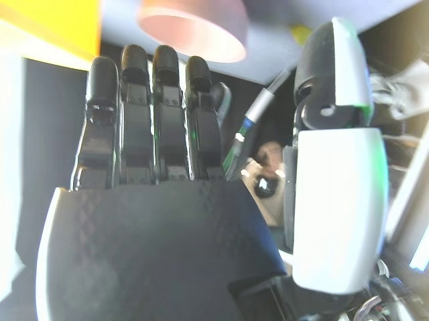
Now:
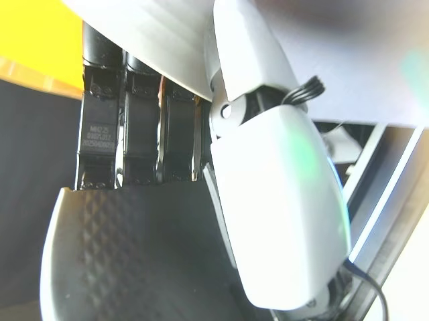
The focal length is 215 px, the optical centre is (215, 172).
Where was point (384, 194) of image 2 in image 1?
out of view
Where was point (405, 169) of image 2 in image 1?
out of view
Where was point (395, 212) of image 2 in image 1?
out of view
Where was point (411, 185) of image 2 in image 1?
out of view
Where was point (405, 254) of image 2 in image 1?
out of view
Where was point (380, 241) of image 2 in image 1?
out of view
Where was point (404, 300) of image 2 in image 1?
out of view
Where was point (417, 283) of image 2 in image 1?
out of view
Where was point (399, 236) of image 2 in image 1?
out of view
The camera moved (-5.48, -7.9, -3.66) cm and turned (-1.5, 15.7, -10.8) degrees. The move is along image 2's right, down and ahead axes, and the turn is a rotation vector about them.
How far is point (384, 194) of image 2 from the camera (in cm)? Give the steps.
Match in image 1: out of view, so can't triangulate
Depth by eye ≈ 44.4 cm
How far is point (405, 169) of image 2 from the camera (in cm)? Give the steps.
Match in image 1: out of view, so can't triangulate
Depth by eye ≈ 42.3 cm
